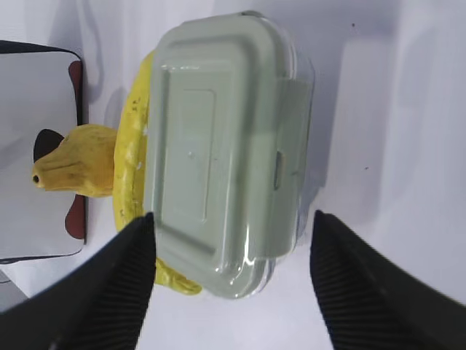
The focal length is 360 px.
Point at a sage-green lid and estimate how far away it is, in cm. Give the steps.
Position in the image: (228, 118)
Edge pixels: (215, 293), (236, 14)
Span in the image = √((236 − 215)² + (293 − 14)²) = 280 px
True span ≈ 14.4 cm
Distance from the camera = focal length × true span / span in the image = 360 × 14.4 / 280 = 18.5 cm
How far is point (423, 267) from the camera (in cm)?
17.5
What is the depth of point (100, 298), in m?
0.075
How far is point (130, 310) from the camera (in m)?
0.096
